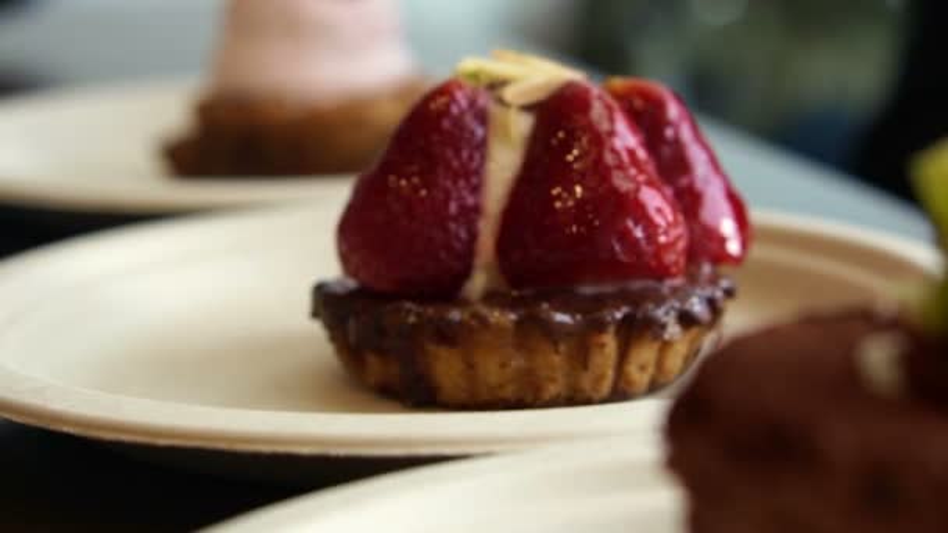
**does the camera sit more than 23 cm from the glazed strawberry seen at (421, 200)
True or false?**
true

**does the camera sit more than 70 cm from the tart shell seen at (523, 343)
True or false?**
false

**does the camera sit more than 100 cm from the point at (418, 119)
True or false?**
false

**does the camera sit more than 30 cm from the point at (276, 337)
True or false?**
true

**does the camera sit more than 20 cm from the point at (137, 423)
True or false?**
true

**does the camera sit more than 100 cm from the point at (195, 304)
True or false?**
false

